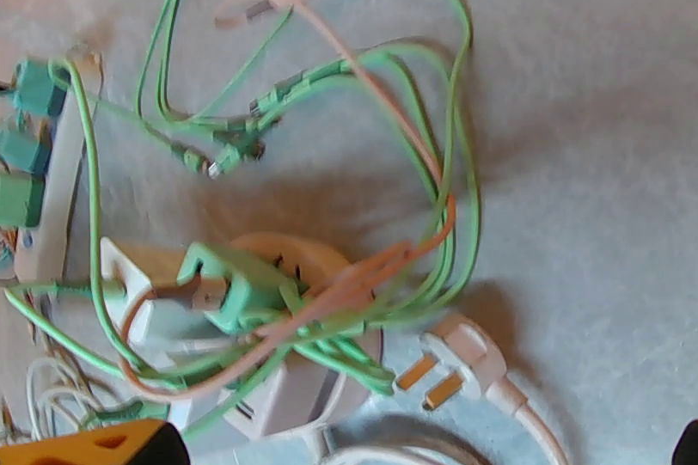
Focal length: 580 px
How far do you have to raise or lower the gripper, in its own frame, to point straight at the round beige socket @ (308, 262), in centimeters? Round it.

6 down

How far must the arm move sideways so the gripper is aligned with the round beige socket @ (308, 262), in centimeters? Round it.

5 left

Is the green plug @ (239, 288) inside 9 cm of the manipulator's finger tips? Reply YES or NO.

NO.

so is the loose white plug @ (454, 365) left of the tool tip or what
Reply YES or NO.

NO.

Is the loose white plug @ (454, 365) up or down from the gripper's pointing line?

down

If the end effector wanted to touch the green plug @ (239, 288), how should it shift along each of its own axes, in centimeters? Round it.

6 left, then 4 down, then 9 forward

